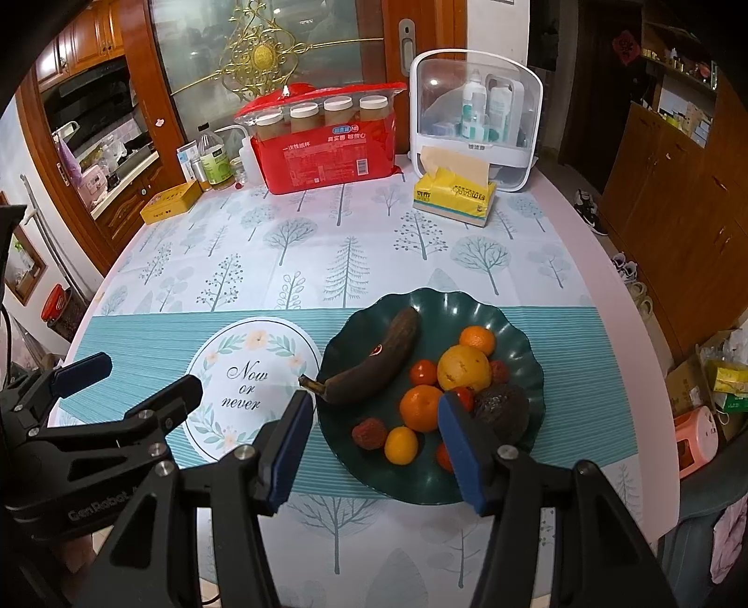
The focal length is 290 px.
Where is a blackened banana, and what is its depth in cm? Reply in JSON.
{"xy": [374, 363], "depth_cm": 28.0}
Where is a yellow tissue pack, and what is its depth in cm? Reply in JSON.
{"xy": [456, 199], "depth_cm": 43.7}
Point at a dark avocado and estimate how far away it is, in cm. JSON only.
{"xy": [503, 412], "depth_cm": 22.4}
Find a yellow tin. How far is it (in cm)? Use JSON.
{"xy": [171, 204], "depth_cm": 56.7}
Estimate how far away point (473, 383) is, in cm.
24.9
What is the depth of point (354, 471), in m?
0.232
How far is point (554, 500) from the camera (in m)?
0.060
